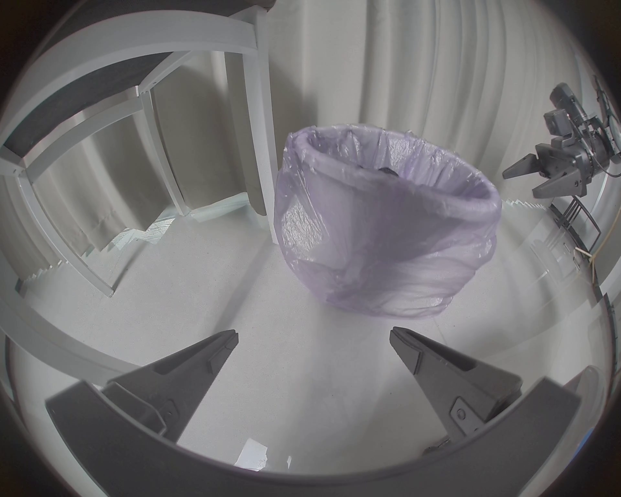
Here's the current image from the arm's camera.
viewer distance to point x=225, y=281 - 0.317 meters.
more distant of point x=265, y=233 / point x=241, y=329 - Point x=265, y=233.
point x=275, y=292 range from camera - 0.305 meters.
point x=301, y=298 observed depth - 0.295 meters.
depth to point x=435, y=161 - 0.200 meters.
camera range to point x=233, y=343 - 0.087 meters.
